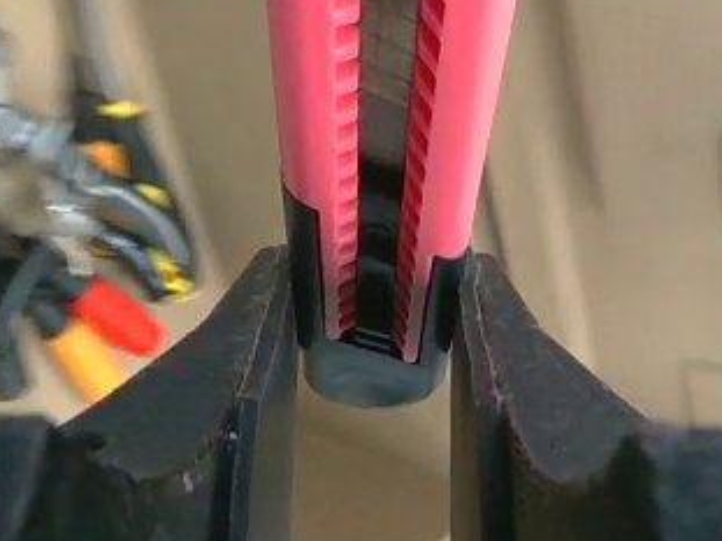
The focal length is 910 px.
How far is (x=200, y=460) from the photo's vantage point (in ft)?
0.22

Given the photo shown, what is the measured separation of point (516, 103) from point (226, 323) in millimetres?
295

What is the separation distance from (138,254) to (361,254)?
32.8 cm

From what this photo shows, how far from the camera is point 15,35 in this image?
0.41 metres

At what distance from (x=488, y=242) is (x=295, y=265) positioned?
0.893 feet

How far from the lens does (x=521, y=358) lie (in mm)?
99

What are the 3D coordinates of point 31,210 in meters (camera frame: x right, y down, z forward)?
(-0.149, -0.028, 0.413)

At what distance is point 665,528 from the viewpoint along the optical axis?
43mm

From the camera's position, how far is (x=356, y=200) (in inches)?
4.53

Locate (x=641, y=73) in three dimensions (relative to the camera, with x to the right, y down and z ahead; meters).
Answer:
(0.107, -0.075, 0.339)

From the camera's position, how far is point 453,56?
9.1cm

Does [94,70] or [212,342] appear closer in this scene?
[212,342]

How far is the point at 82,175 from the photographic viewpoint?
409mm

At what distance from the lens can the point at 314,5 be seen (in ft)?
0.29

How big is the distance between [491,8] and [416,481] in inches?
15.98

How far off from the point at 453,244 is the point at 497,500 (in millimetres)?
50

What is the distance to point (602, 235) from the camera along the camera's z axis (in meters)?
0.40

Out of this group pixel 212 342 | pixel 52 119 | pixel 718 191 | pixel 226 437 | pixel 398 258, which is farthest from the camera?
pixel 52 119

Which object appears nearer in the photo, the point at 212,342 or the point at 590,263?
the point at 212,342

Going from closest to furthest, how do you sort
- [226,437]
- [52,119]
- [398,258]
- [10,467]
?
1. [10,467]
2. [226,437]
3. [398,258]
4. [52,119]

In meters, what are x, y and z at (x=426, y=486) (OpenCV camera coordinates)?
(0.033, 0.106, 0.466)

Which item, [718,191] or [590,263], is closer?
[718,191]

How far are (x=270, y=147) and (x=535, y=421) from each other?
0.35 meters
